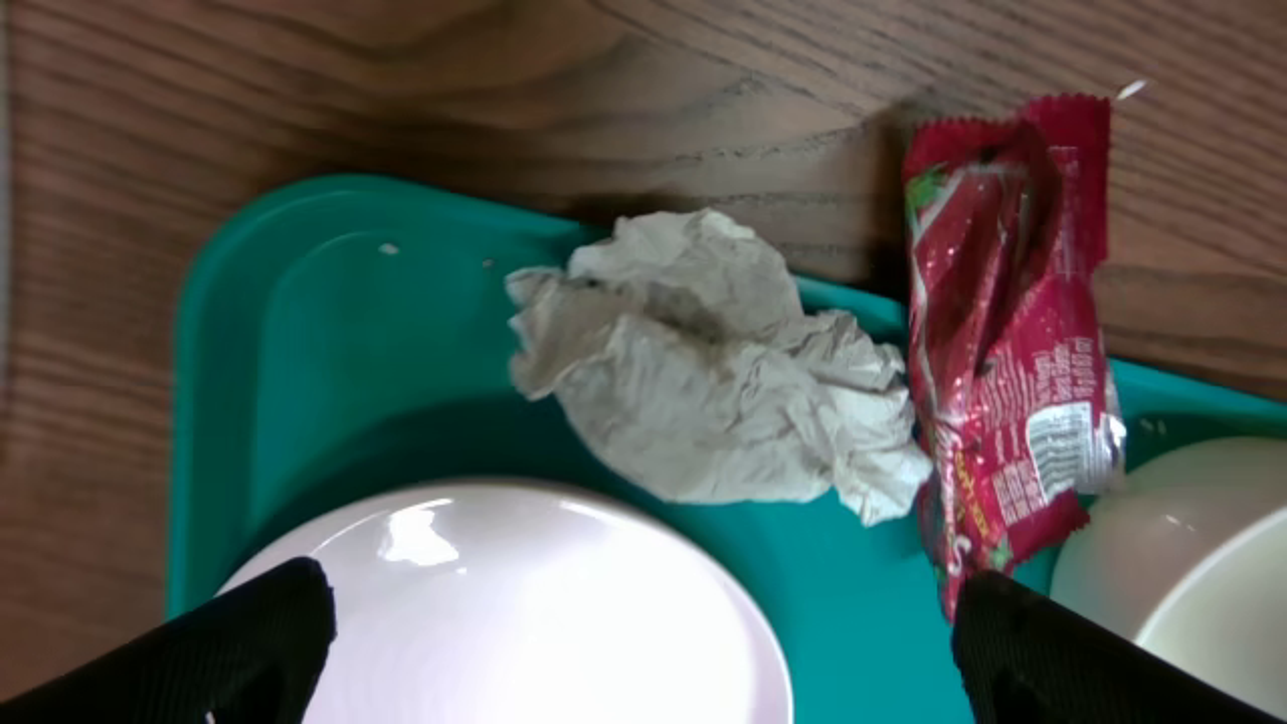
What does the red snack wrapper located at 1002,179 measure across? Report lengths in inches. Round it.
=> approximately 2 inches
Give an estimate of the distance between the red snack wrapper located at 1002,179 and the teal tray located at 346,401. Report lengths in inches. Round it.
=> approximately 7 inches
